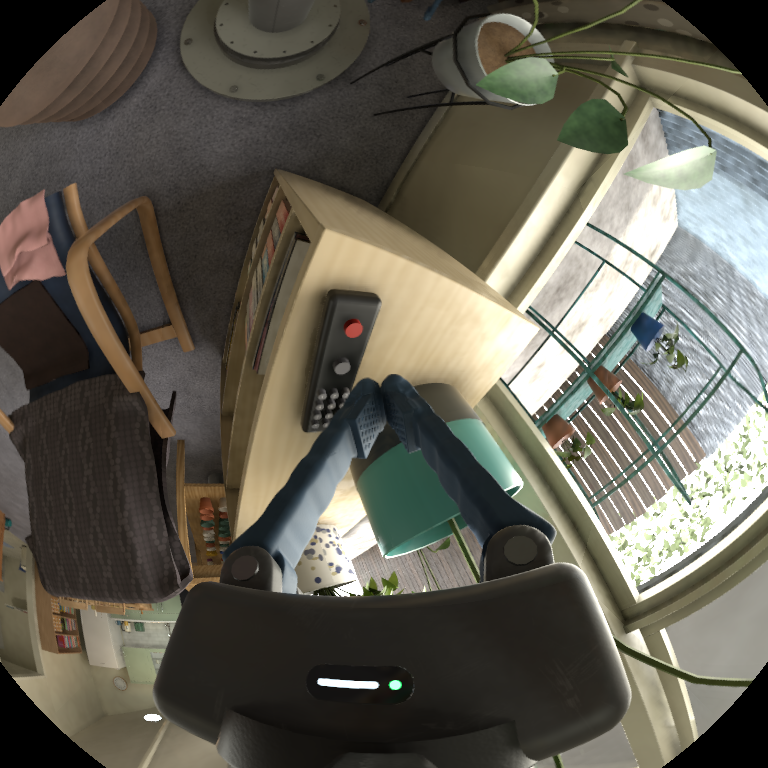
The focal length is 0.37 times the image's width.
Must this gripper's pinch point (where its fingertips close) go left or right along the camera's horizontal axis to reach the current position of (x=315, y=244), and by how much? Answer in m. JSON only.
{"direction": "left", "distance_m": 0.049}

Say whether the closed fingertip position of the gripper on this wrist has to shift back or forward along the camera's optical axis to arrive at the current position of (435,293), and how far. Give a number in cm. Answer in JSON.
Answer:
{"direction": "forward", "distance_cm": 7.8}

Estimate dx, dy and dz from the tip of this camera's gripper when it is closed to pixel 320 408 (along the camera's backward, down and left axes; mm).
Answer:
(-95, 15, 61)

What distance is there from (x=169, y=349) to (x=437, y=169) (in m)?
1.180

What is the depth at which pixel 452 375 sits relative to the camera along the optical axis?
0.365 m

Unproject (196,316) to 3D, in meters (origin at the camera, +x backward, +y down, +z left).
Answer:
(-0.907, -0.258, 0.715)

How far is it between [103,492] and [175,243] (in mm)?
776

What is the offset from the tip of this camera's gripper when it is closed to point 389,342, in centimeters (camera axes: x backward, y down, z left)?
(-10.3, -5.0, -0.6)

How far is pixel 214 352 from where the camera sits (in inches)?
41.44

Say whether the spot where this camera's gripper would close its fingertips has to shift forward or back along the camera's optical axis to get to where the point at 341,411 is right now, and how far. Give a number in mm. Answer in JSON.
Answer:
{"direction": "back", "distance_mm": 30}

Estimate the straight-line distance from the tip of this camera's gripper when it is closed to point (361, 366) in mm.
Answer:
118

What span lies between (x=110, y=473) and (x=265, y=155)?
97.8 cm

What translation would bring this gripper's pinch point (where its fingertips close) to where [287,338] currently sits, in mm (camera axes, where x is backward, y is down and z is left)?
(-53, -47, 81)

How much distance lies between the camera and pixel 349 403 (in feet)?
0.509

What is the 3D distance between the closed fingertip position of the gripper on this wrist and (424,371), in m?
0.168

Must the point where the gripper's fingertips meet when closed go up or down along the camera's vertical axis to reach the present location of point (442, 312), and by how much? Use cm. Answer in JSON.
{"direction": "up", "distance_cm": 8.1}

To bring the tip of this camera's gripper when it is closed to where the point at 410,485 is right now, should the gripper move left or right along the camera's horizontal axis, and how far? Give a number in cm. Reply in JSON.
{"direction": "right", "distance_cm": 2.7}

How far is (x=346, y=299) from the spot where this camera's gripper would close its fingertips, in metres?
0.083

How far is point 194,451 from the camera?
4.651 ft

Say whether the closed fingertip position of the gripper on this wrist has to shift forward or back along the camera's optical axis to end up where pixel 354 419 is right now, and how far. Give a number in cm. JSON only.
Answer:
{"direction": "back", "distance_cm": 4.1}
